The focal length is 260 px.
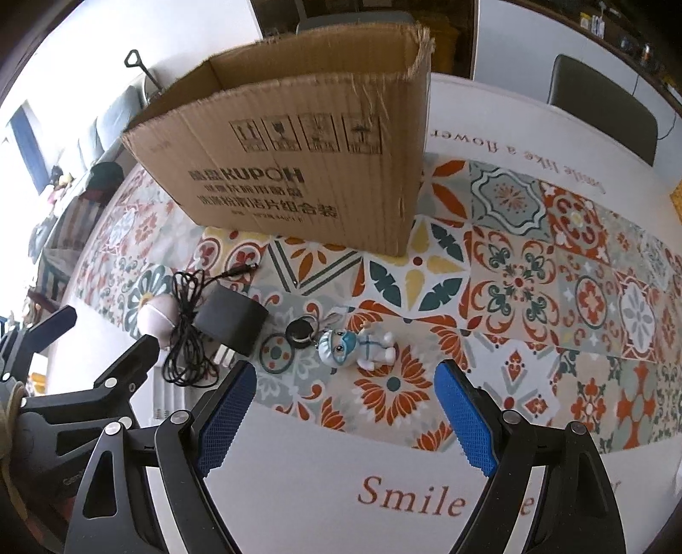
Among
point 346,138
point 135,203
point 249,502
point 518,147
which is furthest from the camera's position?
point 135,203

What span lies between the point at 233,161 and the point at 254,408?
177 millimetres

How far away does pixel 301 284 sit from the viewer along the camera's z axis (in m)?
0.215

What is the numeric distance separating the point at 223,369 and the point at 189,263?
0.126 meters

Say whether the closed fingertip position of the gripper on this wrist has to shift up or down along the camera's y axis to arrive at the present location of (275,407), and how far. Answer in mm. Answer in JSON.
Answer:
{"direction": "down", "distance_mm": 49}

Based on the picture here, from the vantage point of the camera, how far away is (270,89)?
8.7 cm

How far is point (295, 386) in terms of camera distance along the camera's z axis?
0.183 m

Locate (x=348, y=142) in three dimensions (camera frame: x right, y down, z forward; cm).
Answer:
(0.2, -7.2, 11.0)

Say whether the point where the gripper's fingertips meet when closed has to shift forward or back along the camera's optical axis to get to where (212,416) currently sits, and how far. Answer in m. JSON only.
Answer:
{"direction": "back", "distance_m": 0.057}

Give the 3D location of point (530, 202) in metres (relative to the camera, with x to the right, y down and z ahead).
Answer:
(0.197, -0.097, 0.216)

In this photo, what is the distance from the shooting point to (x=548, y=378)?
0.152 metres

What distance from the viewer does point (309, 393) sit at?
180 mm

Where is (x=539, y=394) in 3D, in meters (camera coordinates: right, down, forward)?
(0.149, 0.078, 0.150)

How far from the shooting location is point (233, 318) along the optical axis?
181mm

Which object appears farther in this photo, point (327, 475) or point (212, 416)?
point (327, 475)

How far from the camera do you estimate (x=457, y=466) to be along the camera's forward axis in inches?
5.62

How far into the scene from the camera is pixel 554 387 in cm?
14.9

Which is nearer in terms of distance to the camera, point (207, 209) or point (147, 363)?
point (147, 363)

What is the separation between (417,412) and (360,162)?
160mm

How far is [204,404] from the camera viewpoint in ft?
0.252

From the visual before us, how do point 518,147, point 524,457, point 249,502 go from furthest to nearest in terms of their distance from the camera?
point 518,147
point 249,502
point 524,457

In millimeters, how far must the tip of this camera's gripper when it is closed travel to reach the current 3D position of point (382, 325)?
69

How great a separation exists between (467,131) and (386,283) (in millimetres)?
252

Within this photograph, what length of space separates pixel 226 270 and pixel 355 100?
0.189m

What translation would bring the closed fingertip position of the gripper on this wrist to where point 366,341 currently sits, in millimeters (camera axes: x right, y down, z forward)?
(13, -6, 40)

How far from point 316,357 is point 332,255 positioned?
0.282ft

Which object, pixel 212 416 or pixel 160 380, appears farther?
pixel 160 380
